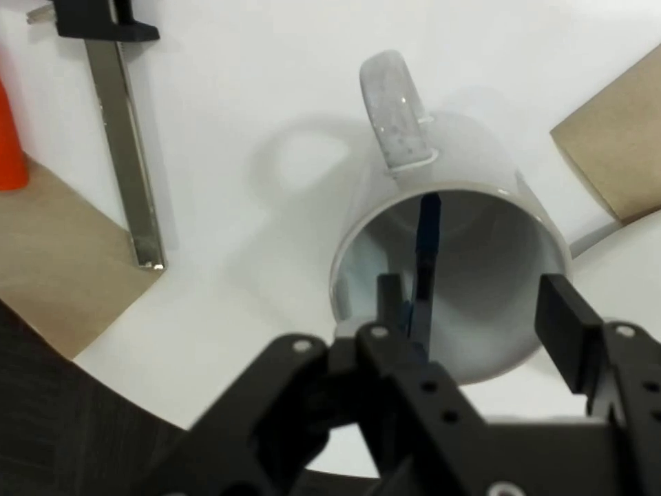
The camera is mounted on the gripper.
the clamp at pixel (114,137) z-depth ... 0.29 m
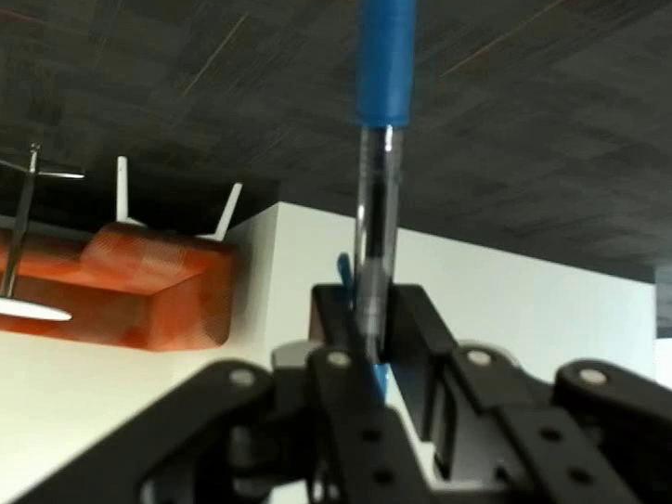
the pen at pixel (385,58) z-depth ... 0.15 m
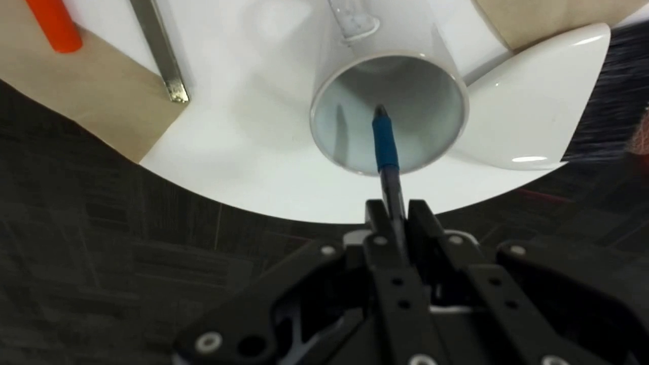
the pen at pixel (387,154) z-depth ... 0.19 m
